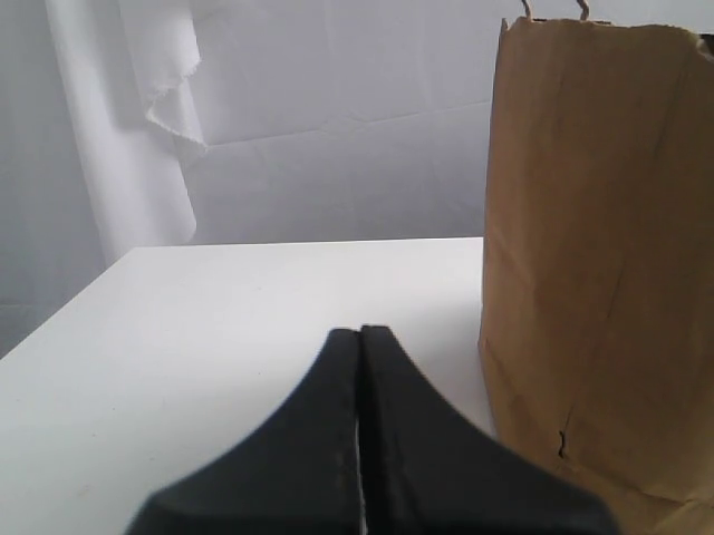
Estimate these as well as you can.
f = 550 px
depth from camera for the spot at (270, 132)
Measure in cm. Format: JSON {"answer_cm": 77.8}
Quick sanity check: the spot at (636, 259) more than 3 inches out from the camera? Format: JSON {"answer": true}
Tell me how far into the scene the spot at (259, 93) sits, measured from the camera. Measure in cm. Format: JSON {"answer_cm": 74.8}
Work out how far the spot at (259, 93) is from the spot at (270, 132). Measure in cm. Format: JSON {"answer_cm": 5.6}
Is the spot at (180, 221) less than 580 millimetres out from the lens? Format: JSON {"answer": false}
